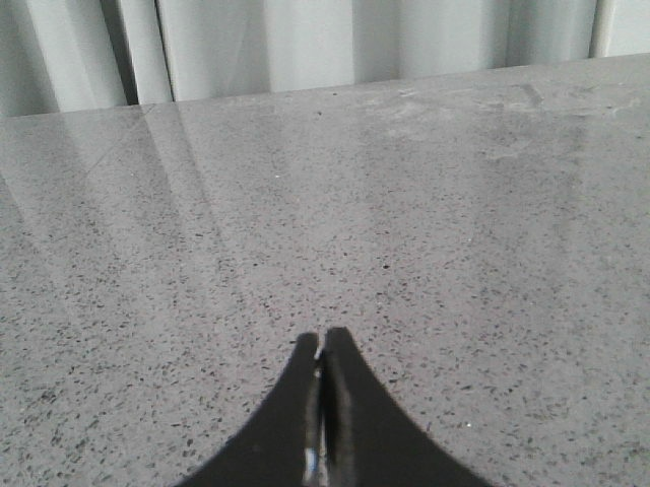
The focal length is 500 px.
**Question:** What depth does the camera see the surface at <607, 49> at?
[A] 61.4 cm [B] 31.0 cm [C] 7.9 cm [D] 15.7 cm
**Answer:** A

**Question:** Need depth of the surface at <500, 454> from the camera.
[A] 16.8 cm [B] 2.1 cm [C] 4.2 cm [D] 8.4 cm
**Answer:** A

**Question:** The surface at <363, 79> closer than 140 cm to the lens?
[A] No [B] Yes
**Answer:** B

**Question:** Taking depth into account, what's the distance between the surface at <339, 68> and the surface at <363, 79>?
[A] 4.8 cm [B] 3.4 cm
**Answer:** B

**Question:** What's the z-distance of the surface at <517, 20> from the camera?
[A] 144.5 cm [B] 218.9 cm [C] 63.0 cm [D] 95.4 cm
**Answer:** C

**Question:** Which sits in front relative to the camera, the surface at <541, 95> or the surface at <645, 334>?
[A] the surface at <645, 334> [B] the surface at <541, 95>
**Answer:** A

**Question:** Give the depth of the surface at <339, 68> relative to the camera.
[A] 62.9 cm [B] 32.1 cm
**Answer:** A

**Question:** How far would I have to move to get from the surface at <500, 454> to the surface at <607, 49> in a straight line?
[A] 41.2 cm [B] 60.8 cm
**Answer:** B

